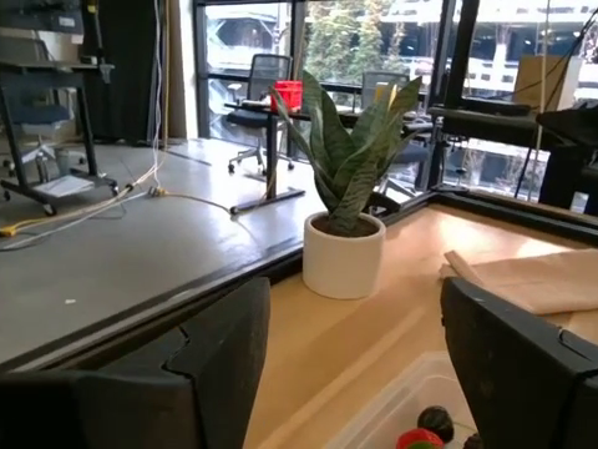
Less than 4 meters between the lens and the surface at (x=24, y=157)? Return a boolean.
true
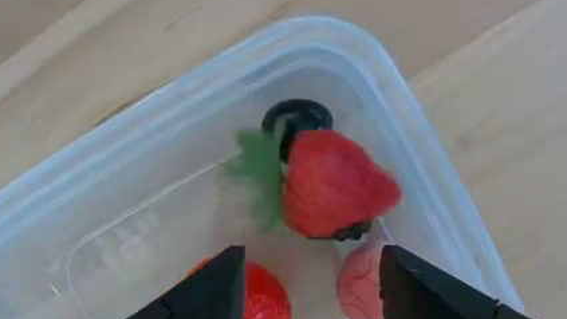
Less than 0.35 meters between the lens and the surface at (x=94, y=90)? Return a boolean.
true
